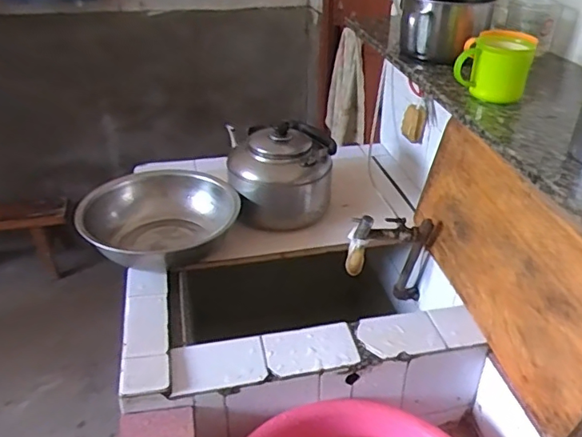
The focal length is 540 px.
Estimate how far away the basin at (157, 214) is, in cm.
110.3
